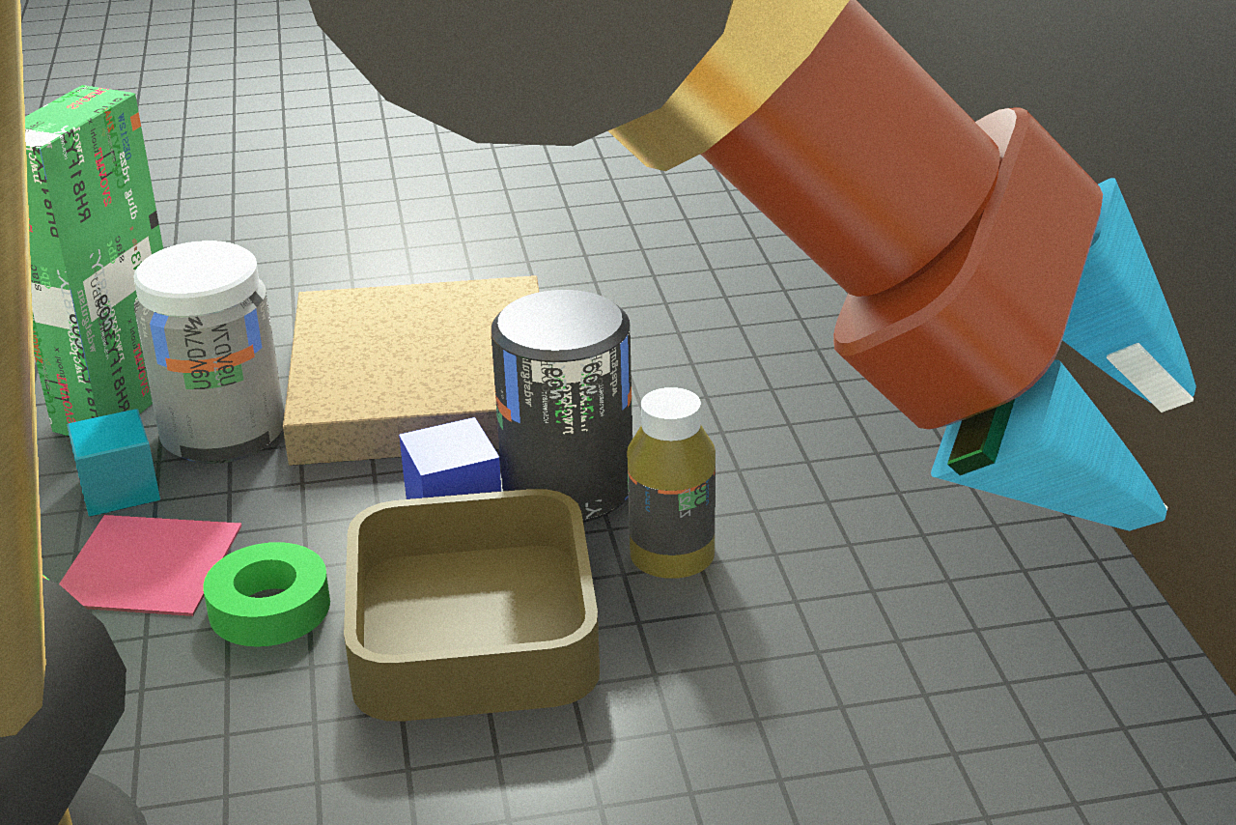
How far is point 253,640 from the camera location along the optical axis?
86.8 cm

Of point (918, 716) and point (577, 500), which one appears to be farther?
point (577, 500)

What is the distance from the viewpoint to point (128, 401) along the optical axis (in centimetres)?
104.6

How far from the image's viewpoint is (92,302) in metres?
1.00

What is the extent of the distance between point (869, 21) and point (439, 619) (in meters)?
0.51

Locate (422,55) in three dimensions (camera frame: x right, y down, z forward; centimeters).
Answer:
(-4.5, -8.3, 40.3)

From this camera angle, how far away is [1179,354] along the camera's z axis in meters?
0.51

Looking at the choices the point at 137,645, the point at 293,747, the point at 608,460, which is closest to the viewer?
the point at 293,747

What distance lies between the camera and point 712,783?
0.78 meters

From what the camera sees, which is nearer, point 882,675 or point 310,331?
point 882,675

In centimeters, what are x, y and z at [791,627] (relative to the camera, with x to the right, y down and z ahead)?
(8.7, 10.8, 87.2)

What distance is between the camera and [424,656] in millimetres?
804

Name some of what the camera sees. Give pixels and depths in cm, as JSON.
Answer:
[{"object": "box", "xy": [391, 365], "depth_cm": 104.7}]

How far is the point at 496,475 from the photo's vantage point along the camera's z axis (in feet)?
3.07

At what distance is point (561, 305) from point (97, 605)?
0.945ft

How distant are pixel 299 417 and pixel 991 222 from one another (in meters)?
0.62

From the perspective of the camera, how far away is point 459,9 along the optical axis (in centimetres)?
39.5

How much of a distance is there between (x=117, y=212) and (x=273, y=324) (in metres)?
0.17
